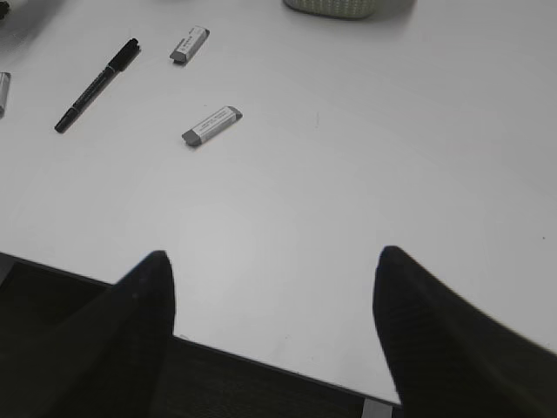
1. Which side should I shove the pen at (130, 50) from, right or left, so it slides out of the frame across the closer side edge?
right
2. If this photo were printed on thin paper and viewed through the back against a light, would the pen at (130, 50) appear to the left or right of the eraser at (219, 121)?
right
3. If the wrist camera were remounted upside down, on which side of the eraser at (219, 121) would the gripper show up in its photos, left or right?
left
